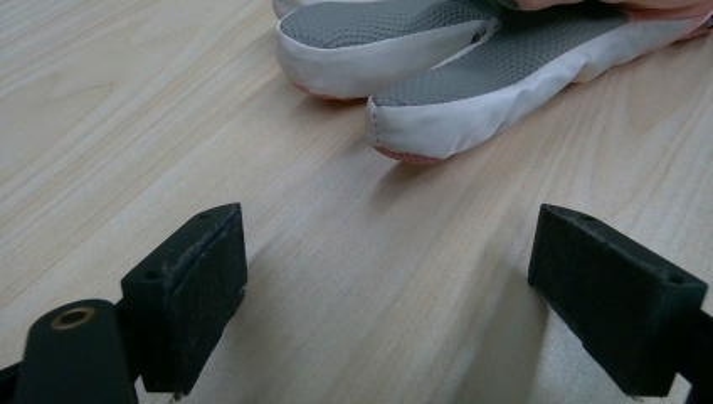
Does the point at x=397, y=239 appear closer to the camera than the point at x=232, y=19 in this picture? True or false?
True

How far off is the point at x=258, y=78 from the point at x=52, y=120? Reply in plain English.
The distance of the point at x=52, y=120 from the point at x=258, y=78 is about 7.4 centimetres.

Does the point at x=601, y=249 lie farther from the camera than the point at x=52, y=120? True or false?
False

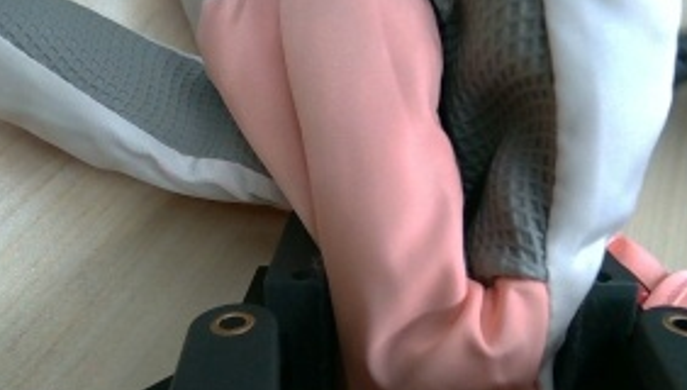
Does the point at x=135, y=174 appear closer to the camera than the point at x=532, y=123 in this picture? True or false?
False

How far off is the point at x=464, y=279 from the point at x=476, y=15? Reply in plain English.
The distance of the point at x=476, y=15 from the point at x=464, y=279 is about 3.4 centimetres.

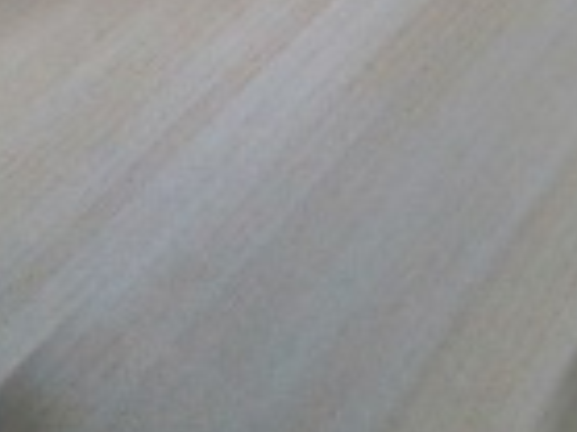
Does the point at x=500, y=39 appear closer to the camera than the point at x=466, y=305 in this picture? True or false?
False

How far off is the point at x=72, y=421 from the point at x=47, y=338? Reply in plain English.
The distance of the point at x=47, y=338 from the point at x=72, y=421 is about 1.1 centimetres.

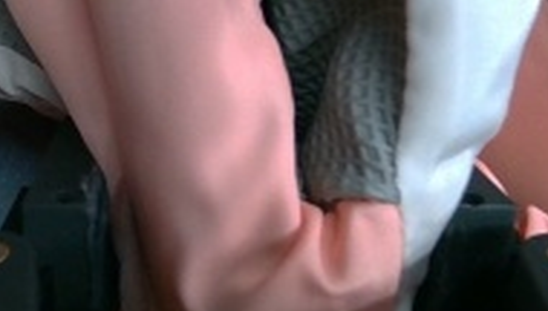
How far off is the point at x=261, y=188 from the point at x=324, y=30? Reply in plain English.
The distance of the point at x=324, y=30 from the point at x=261, y=188 is about 2.0 centimetres.

